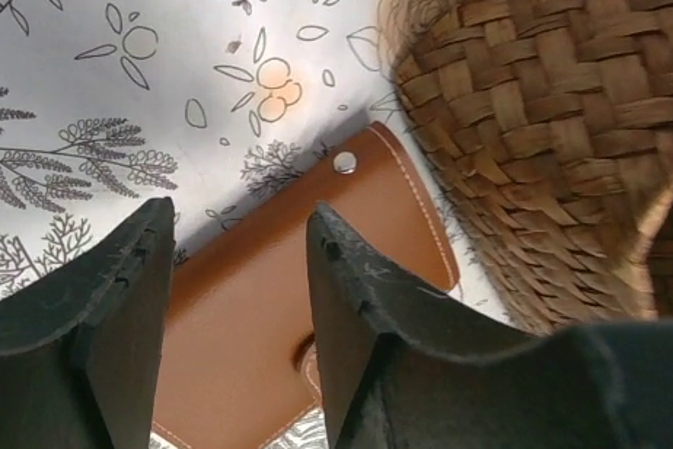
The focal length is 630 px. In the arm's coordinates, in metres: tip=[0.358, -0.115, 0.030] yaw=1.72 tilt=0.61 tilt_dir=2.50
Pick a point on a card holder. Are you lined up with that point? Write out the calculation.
Card holder: at (252, 287)
Going straight down, the gripper lands at: (204, 175)
Offset right in the image ≈ 0.008 m
Offset up in the image ≈ -0.030 m
Image right, in the arm's axes = (cos(yaw), sin(yaw)) = (cos(1.72), sin(1.72)) = (-0.149, 0.989)
Image up, in the arm's axes = (-sin(yaw), cos(yaw)) = (-0.989, -0.149)
Move = offset right * image right + offset up * image up = 0.008 * (-0.149, 0.989) + (-0.030) * (-0.989, -0.149) = (0.028, 0.012) m
New position = tip + move = (0.358, -0.115) + (0.028, 0.012) = (0.386, -0.103) m
Length of the move = sqrt(0.028^2 + 0.012^2) = 0.030 m
Lined up (within 0.02 m)? 0.030 >= 0.02, so no
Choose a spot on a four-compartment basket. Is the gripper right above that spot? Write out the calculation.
Four-compartment basket: at (573, 69)
Going straight down, the gripper lands at: (204, 175)
Offset right in the image ≈ 0.072 m
Offset up in the image ≈ 0.034 m
Image right, in the arm's axes = (cos(yaw), sin(yaw)) = (cos(1.72), sin(1.72)) = (-0.149, 0.989)
Image up, in the arm's axes = (-sin(yaw), cos(yaw)) = (-0.989, -0.149)
Move = offset right * image right + offset up * image up = 0.072 * (-0.149, 0.989) + 0.034 * (-0.989, -0.149) = (-0.044, 0.066) m
New position = tip + move = (0.358, -0.115) + (-0.044, 0.066) = (0.314, -0.049) m
Length of the move = sqrt((-0.044)^2 + 0.066^2) = 0.079 m
Lined up (within 0.02 m)? 0.079 >= 0.02, so no
